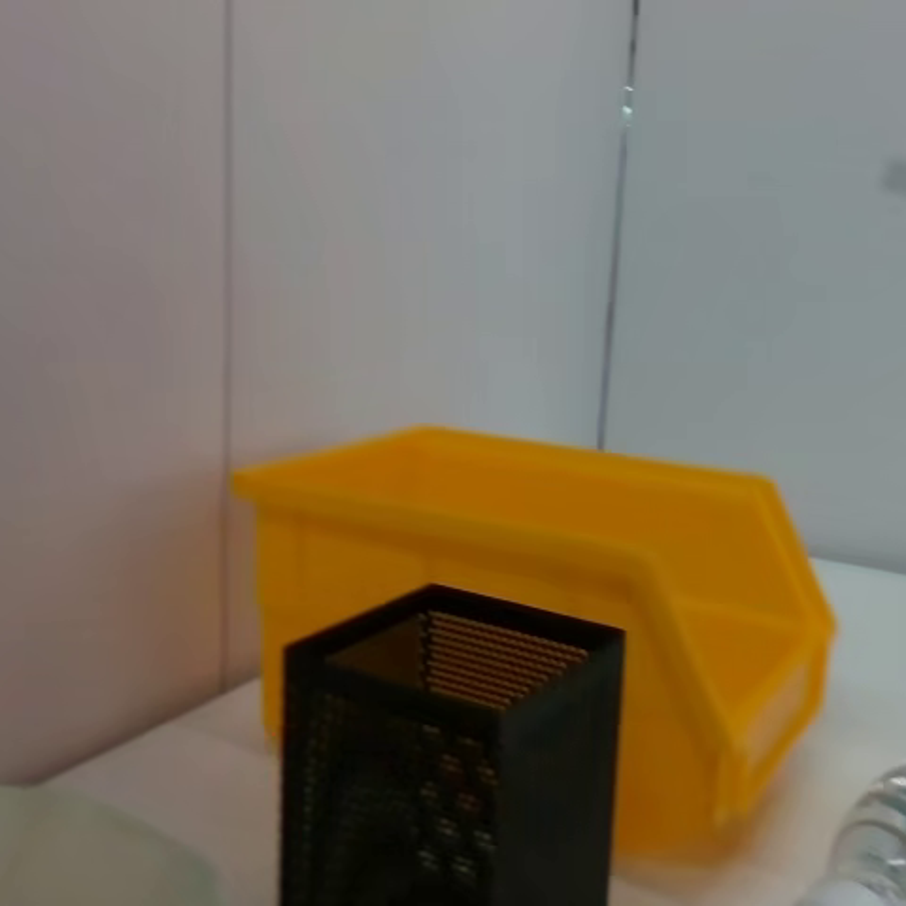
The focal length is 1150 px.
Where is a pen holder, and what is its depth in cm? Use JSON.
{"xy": [450, 774], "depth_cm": 28.5}
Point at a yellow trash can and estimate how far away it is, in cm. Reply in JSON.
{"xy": [544, 565], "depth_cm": 39.6}
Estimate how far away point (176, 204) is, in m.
0.482
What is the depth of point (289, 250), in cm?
54.4
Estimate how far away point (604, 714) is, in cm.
32.4
